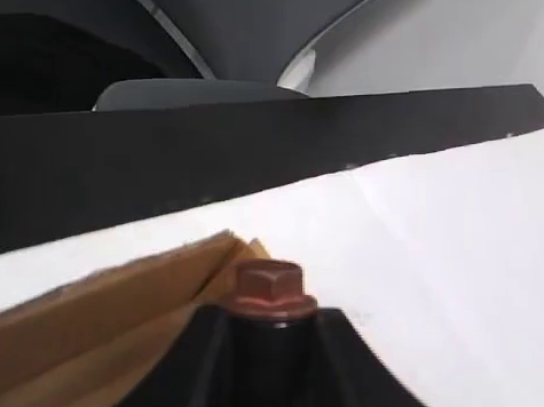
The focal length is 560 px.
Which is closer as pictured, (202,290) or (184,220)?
(202,290)

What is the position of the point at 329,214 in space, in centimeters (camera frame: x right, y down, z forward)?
(3.2, 0.6, 31.9)

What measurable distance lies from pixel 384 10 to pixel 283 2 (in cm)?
16.1

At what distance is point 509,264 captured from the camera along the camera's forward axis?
37.9 cm

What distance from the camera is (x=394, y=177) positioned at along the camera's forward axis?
1.229ft

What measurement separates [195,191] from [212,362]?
7.59 inches

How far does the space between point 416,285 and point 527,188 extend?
19.7cm

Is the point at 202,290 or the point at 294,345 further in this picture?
the point at 202,290

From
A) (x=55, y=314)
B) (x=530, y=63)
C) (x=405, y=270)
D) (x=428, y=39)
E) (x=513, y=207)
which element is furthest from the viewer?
(x=428, y=39)

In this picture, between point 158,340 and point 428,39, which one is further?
point 428,39

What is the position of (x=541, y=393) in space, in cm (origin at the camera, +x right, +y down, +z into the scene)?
(14.7, 10.4, 31.6)

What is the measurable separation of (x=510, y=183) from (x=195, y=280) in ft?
1.05

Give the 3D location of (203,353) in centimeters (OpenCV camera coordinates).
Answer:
(-1.1, 2.5, 9.4)

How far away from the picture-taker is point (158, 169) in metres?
0.28

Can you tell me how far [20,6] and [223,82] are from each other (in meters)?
0.49

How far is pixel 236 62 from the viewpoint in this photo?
72.9 cm

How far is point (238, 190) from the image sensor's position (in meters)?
0.30

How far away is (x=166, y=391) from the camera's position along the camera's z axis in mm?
82

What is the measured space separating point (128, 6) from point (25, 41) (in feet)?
0.72

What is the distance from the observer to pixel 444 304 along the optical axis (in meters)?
0.32

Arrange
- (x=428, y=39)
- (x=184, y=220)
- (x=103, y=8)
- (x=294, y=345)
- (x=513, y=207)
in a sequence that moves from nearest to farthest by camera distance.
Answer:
1. (x=294, y=345)
2. (x=184, y=220)
3. (x=513, y=207)
4. (x=428, y=39)
5. (x=103, y=8)

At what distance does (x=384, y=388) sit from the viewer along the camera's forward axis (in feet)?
0.28

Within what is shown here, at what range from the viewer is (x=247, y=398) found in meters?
0.11
